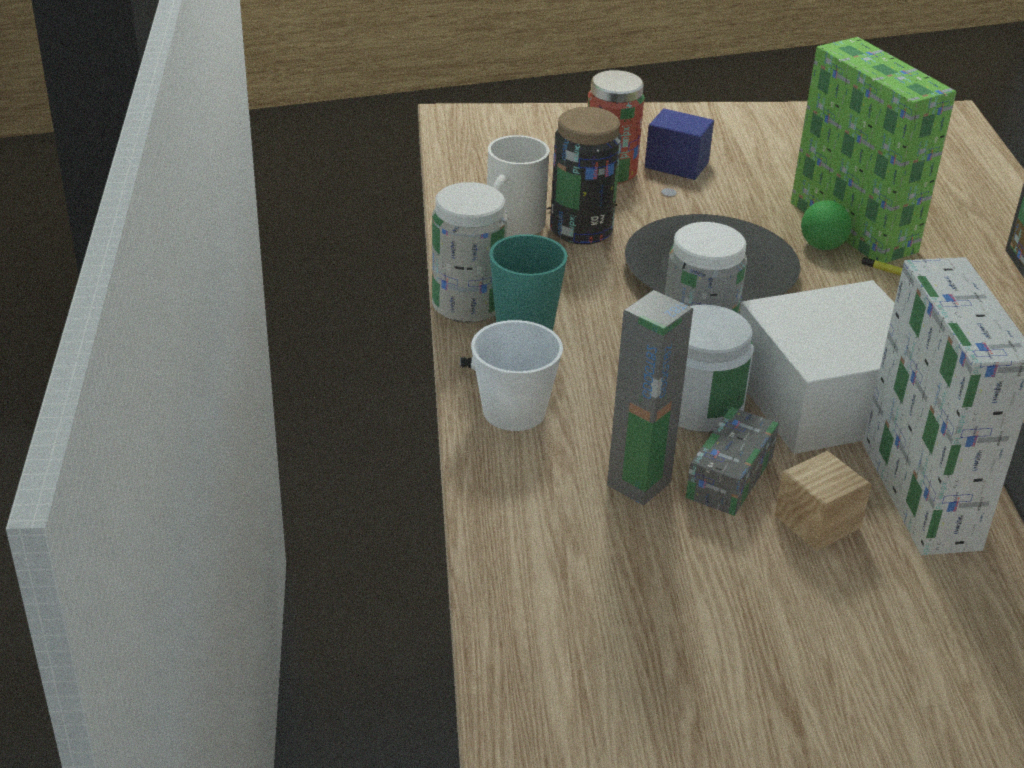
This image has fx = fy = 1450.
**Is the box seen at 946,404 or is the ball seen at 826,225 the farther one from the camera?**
The ball.

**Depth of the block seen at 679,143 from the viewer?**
5.9 ft.

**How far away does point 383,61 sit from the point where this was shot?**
12.6 ft.

